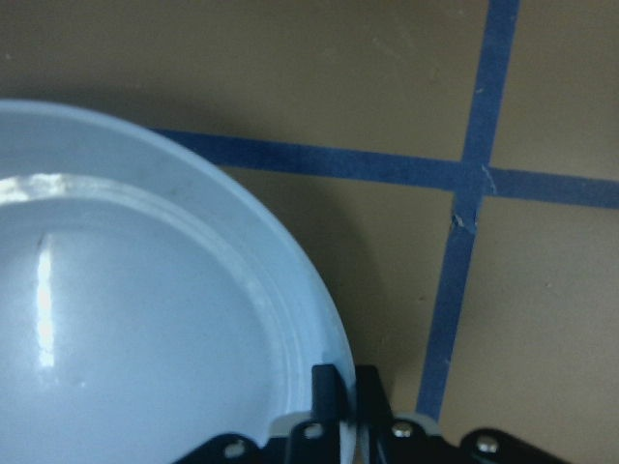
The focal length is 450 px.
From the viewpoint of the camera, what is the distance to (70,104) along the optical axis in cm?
14.5

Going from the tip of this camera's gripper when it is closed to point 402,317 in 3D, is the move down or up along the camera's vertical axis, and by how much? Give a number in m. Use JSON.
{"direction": "up", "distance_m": 0.028}

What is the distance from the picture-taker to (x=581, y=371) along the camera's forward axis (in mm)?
170

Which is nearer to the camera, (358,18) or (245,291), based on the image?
(358,18)

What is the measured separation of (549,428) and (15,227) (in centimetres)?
21.1

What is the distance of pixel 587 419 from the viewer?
0.575ft

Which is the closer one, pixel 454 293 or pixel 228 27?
pixel 228 27

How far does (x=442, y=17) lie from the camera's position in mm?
142

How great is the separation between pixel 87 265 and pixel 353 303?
9.5 cm

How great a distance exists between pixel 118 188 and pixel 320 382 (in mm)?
93

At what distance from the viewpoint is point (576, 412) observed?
17.4 centimetres

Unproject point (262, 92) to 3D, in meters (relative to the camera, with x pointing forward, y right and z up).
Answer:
(0.146, -0.017, 0.045)

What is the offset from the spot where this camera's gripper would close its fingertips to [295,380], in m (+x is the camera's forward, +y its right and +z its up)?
(0.012, -0.018, 0.002)

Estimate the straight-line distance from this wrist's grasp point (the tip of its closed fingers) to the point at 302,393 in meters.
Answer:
0.020

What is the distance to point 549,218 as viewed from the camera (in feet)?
0.515

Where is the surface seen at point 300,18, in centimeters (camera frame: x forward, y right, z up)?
(14.1, -0.5, 6.6)

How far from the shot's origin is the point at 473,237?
158mm

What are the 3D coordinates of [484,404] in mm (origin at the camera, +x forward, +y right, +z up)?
(173, 65, -68)

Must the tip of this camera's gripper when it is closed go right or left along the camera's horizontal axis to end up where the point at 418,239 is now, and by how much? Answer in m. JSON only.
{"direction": "right", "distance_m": 0.026}

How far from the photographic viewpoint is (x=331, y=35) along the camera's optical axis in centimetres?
14.2

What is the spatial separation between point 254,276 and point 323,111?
2.49 inches

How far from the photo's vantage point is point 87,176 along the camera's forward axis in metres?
0.150

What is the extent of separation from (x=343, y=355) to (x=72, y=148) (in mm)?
116

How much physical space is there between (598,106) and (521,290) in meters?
0.068
